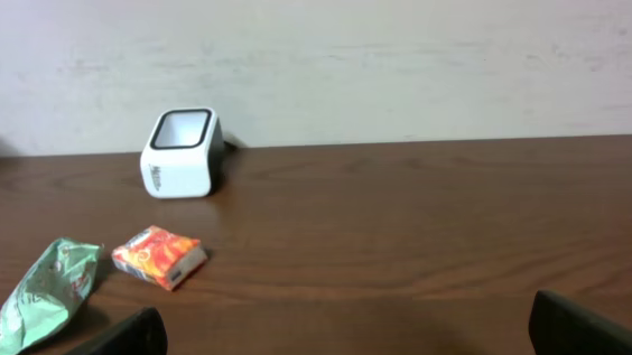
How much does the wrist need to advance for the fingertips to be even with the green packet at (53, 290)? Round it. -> Approximately 0.16 m
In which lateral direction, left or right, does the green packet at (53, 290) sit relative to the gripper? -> Left
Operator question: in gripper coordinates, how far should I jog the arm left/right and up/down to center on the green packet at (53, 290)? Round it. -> Left: 0.23 m, then down: 0.12 m
